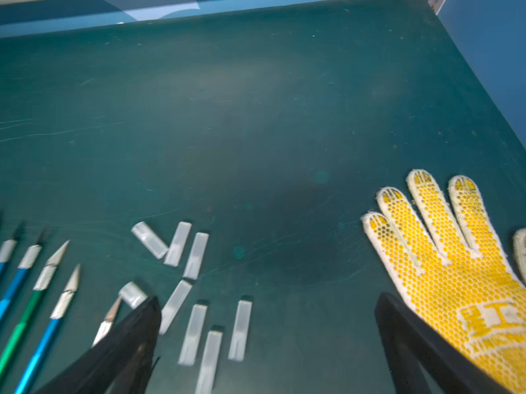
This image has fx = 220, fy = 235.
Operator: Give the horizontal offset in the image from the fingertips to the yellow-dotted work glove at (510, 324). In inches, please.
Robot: Right by 8.1 inches
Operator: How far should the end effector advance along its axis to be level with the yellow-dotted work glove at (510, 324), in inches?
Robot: 2.2 inches
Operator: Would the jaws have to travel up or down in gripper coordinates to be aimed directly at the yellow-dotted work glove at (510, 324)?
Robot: Down
